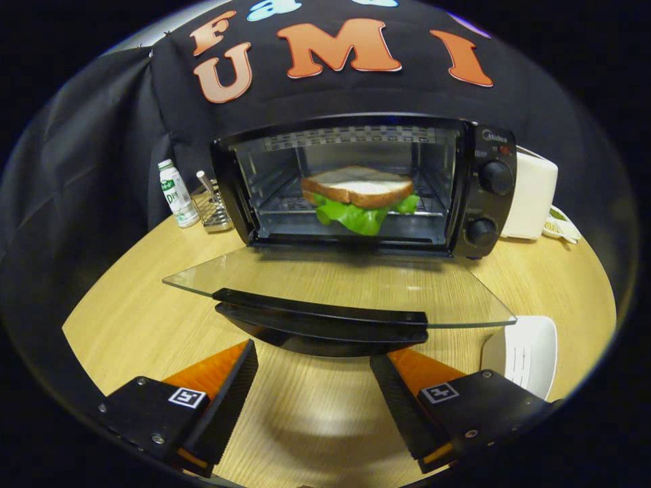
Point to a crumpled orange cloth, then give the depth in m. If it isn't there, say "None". None
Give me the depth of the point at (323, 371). 0.156 m
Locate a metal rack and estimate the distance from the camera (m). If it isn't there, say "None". (211, 210), 0.393 m
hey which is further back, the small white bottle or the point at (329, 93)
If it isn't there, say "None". the point at (329, 93)
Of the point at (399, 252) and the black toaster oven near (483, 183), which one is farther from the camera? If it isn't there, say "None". the point at (399, 252)
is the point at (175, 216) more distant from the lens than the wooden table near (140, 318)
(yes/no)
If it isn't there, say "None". yes
